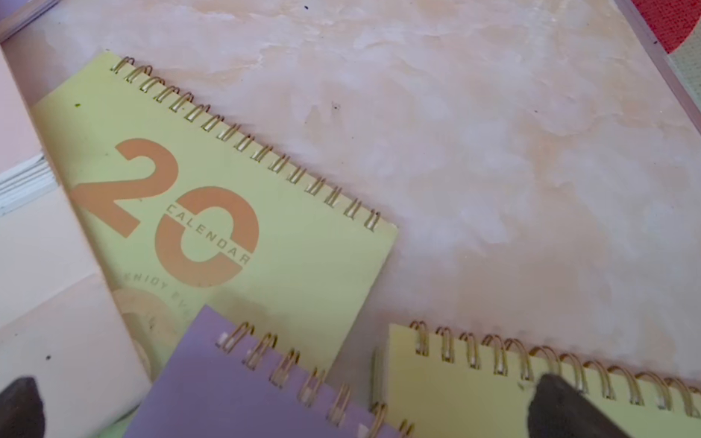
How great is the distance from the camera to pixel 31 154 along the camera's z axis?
0.536ft

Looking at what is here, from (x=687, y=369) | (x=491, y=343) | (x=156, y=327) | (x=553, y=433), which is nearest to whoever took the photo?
(x=553, y=433)

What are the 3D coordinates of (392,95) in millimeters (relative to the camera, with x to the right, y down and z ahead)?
(20, -59, 251)

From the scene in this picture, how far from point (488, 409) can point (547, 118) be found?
14.6cm

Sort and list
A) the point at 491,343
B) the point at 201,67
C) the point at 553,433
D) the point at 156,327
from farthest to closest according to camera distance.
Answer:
the point at 201,67 → the point at 491,343 → the point at 156,327 → the point at 553,433

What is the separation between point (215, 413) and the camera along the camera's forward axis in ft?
0.469

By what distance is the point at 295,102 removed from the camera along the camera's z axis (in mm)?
236

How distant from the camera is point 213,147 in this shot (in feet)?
0.657

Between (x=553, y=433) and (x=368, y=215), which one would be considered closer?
(x=553, y=433)

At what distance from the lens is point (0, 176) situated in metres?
0.158

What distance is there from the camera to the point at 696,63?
1.276 ft

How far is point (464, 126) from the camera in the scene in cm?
25.1

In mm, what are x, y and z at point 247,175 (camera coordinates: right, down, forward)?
(-42, -17, 197)

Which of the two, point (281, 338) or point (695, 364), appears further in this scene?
point (695, 364)

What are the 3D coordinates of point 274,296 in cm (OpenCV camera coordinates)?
(-2.7, 2.3, 17.7)

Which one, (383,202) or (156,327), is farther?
(383,202)

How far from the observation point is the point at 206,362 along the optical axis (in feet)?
0.483

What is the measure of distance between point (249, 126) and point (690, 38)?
0.355 metres

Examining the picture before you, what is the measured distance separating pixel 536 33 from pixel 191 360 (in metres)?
0.260

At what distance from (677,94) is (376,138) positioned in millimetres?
182

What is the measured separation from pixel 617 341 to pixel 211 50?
0.209 metres

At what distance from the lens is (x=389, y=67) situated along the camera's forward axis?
0.262m

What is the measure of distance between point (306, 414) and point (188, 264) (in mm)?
63
